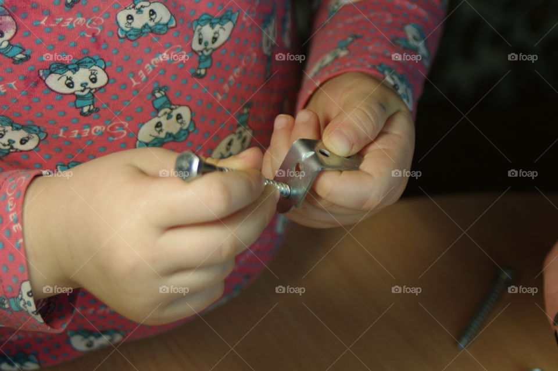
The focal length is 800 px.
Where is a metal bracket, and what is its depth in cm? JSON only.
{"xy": [308, 169], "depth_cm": 32.3}
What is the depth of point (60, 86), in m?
0.334
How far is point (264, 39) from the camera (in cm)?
39.0
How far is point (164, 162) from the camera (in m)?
0.292
